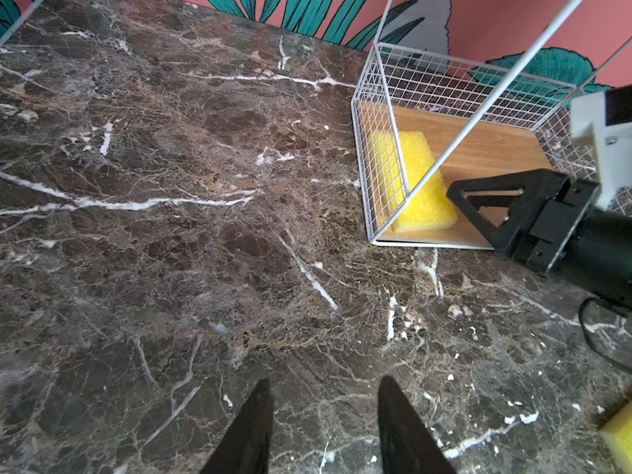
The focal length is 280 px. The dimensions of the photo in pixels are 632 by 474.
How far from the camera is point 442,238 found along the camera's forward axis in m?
0.305

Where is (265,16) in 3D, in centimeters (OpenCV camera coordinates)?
(-7.9, -32.7, 44.5)

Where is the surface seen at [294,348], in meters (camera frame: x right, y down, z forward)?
(-0.017, 0.086, 0.239)

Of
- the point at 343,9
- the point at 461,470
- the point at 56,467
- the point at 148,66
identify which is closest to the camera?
the point at 56,467

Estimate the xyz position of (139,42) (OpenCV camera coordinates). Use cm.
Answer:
(-21.6, -22.4, 35.0)

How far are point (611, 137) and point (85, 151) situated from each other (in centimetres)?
44.4

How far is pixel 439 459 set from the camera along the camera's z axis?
62 mm

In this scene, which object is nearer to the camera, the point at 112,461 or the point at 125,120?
the point at 112,461

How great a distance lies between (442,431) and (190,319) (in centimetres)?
22.3

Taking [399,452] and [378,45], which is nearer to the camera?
[399,452]

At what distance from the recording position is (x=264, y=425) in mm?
81

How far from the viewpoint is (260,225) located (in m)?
0.282

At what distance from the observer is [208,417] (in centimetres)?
21.0

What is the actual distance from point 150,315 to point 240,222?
0.103 meters

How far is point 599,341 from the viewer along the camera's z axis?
30.8 centimetres

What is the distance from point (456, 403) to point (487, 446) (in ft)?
0.121

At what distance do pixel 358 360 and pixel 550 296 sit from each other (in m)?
0.246

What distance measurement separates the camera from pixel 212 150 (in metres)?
0.307

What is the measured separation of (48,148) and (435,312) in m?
0.395

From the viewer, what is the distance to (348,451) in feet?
0.702

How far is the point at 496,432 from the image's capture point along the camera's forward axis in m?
0.246

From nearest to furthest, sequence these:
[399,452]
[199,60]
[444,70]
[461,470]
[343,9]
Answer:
[399,452] < [461,470] < [199,60] < [343,9] < [444,70]
